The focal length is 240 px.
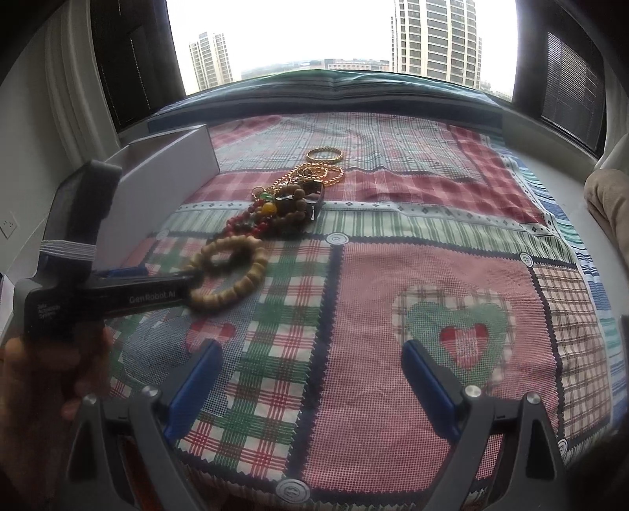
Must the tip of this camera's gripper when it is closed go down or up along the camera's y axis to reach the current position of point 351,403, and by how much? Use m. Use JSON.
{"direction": "down", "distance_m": 0.054}

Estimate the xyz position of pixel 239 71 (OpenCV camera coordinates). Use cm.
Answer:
(-24.9, -69.4, 60.0)

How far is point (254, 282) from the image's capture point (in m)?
0.218

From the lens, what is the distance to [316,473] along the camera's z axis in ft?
0.378

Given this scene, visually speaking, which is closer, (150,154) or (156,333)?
(156,333)

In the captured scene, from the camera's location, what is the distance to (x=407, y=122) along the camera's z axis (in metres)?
0.487

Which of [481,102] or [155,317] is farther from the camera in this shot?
[481,102]

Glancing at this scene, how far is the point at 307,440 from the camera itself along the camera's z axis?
0.132 meters

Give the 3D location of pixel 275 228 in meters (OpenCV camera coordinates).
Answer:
(-0.040, -0.047, 0.267)

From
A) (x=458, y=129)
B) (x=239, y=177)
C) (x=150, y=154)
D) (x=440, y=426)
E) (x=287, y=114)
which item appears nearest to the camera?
(x=440, y=426)

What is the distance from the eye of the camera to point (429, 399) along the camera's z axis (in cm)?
7.7

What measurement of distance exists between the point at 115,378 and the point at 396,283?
0.282m

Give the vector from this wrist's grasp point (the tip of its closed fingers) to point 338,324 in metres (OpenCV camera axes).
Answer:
(0.020, 0.006, 0.058)

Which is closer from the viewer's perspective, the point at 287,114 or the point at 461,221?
the point at 461,221

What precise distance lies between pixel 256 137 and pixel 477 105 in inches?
23.95

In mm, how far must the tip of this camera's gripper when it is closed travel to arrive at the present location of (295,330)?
62

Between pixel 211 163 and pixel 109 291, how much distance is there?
337 millimetres

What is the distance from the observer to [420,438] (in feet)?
0.398

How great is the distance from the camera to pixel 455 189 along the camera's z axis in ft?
0.973

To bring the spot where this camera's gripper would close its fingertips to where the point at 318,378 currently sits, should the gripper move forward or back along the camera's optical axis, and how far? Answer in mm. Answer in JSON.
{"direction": "forward", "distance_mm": 32}

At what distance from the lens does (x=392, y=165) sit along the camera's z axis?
350 mm

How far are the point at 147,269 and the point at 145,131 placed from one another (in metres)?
0.797

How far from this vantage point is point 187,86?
641 mm

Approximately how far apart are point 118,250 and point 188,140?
196mm

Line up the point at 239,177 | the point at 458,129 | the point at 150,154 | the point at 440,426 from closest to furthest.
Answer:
the point at 440,426 → the point at 239,177 → the point at 150,154 → the point at 458,129

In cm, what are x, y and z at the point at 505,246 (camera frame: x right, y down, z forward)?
(23.9, -3.0, 22.5)

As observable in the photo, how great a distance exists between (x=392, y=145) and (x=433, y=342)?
14.97 inches
